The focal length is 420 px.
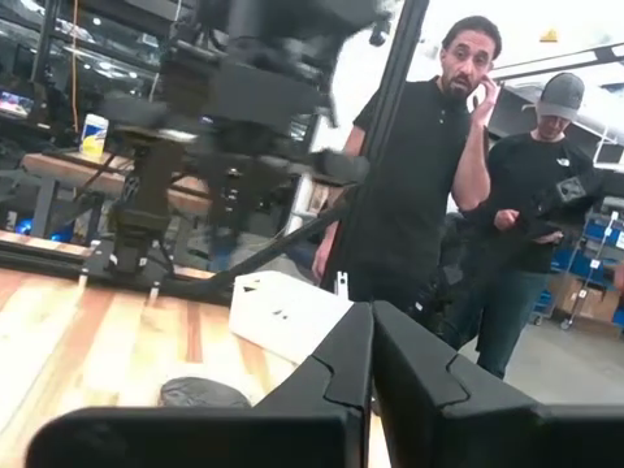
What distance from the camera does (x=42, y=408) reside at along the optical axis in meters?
0.391

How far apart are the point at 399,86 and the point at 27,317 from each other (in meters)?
0.664

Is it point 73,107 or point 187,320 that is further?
point 73,107

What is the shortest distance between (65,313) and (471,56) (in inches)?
39.77

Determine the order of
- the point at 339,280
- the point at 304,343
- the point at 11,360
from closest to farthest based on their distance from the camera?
the point at 11,360 → the point at 304,343 → the point at 339,280

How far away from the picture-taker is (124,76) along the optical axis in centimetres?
373.3

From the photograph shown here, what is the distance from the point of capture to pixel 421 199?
1.031 m

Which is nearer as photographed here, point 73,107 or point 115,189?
point 115,189

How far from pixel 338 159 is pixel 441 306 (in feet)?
2.179

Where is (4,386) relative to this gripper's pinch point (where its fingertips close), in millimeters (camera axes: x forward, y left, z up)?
(298, 304, -123)

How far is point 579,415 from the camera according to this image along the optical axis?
0.110 feet

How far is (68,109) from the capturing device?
12.290 feet

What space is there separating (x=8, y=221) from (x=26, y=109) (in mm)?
1901

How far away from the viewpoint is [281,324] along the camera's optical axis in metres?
0.622

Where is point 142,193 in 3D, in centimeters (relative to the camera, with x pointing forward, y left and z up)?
(65.7, 25.8, 6.2)

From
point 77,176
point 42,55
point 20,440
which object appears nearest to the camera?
point 20,440

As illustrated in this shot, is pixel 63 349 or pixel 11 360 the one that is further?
pixel 63 349

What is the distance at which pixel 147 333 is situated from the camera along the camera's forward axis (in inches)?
23.01

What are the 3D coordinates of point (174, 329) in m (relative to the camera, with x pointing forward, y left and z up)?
(0.619, 0.198, -0.139)

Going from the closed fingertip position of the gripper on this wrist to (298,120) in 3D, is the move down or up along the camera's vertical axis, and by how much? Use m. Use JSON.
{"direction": "up", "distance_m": 0.099}

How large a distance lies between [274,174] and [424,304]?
691 mm

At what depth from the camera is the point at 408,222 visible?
1.030m

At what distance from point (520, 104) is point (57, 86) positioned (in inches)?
182.09

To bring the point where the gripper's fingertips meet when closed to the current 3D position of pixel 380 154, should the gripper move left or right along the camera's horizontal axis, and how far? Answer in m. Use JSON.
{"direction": "right", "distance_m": 0.110}

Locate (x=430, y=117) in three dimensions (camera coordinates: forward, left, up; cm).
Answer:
(103.7, -29.8, 29.0)

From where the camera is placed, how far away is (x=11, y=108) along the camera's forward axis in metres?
3.690

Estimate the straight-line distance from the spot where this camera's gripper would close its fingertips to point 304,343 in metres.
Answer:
0.520
